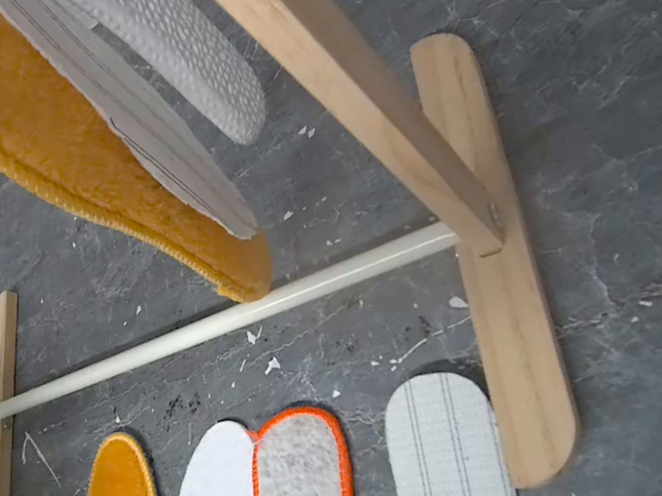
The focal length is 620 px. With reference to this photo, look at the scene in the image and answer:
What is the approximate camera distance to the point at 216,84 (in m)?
0.335

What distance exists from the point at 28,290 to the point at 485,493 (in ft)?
1.406

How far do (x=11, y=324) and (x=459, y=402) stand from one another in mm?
411

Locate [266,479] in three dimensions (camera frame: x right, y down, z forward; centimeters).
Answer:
(-3.8, 12.2, 33.7)

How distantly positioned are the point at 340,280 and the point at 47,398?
0.270m

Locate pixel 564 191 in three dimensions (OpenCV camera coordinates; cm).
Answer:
(10.3, -2.2, 31.9)

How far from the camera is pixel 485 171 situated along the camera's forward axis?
330 mm

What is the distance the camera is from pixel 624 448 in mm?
273

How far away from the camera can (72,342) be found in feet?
1.557

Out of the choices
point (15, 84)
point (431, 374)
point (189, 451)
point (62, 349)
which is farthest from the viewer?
point (62, 349)

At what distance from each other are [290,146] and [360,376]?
154 millimetres

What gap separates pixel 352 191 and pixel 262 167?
0.245 feet

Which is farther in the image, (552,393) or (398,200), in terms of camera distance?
(398,200)

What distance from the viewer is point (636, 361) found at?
0.282 m

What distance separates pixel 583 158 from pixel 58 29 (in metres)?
0.242

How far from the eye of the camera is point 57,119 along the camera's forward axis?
240 mm

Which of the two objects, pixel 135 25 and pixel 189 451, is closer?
pixel 135 25

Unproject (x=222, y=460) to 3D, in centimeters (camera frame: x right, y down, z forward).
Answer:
(-6.8, 12.2, 36.1)

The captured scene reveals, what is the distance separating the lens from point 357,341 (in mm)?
347

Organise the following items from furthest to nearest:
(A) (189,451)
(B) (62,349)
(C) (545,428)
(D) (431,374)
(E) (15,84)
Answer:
(B) (62,349) > (A) (189,451) > (D) (431,374) > (C) (545,428) > (E) (15,84)

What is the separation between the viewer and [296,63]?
185mm

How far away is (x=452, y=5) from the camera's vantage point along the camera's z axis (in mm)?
386

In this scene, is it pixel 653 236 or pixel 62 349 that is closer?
pixel 653 236
